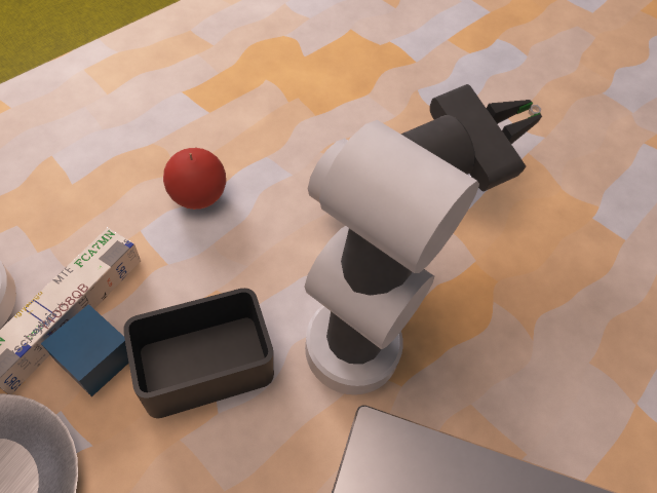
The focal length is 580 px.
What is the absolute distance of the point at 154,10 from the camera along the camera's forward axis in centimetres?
241.2

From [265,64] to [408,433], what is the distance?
58.6 centimetres

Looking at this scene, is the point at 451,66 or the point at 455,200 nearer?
the point at 455,200

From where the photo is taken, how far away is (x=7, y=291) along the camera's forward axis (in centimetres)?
62.5

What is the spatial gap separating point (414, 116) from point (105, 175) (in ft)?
1.438

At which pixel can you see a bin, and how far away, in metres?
(198,352), 0.628 metres

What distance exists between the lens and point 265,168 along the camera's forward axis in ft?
2.555

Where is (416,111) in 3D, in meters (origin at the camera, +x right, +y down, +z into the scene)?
(0.129, -0.199, 0.859)

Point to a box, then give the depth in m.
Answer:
(54, 310), 0.604 m

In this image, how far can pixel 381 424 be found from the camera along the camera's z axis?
0.591 meters

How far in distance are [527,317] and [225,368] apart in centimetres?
35.1

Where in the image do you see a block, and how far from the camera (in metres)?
(88, 349), 0.576 metres

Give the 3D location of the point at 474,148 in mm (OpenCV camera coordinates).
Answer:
(168, -112, 670)

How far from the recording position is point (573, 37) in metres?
0.983

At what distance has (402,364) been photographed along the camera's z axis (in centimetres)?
64.1

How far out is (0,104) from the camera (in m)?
0.808

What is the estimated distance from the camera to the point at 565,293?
2.317 ft

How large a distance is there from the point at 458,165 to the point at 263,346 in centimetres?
29.5
